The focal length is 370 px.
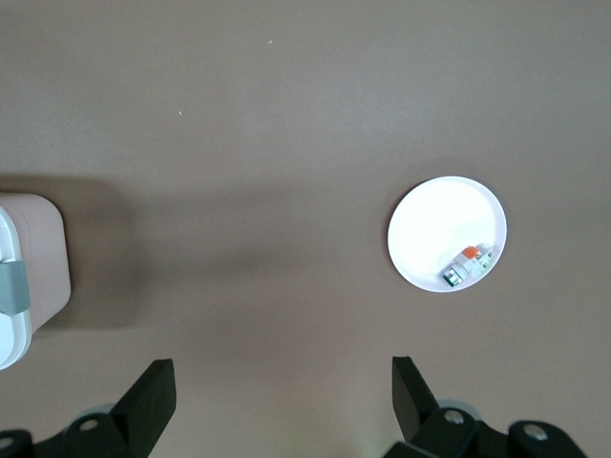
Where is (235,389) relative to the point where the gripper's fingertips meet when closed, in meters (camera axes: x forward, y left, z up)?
(0.486, 0.117, -0.222)

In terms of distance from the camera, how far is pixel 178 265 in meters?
0.599

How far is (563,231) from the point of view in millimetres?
589

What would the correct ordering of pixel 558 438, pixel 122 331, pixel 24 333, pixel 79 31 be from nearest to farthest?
pixel 558 438 → pixel 24 333 → pixel 79 31 → pixel 122 331

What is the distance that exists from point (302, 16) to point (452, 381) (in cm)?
64.1

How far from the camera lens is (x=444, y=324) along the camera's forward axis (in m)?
0.624

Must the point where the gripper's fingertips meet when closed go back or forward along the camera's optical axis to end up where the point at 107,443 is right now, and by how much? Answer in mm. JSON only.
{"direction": "back", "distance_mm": 69}

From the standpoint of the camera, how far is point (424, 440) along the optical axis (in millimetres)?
94

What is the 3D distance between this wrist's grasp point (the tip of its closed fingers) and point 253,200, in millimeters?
432

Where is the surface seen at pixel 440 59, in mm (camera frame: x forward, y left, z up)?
(532, -193, 248)

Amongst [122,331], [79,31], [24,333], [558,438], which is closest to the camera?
[558,438]

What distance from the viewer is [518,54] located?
0.531 m

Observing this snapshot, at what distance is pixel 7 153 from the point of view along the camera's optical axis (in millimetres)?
558

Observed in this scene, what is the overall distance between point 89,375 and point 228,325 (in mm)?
268

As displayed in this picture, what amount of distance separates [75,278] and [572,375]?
0.869 meters

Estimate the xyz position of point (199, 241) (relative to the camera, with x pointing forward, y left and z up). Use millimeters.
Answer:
(590, 173, -18)

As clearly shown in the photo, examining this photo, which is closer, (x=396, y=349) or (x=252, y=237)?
(x=252, y=237)

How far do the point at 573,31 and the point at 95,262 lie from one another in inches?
31.58

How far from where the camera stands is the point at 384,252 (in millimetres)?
595

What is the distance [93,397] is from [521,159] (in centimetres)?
82.5

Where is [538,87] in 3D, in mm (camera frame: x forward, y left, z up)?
(541, -342, 212)

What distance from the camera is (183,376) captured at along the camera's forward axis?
0.644 metres

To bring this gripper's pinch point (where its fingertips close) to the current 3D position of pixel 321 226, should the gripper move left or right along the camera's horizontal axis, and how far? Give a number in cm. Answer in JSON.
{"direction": "right", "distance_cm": 3.2}

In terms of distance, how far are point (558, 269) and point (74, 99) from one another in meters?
0.802

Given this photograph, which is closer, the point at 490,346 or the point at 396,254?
the point at 396,254

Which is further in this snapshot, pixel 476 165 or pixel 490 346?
pixel 490 346

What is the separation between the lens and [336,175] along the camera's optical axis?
56.9 cm
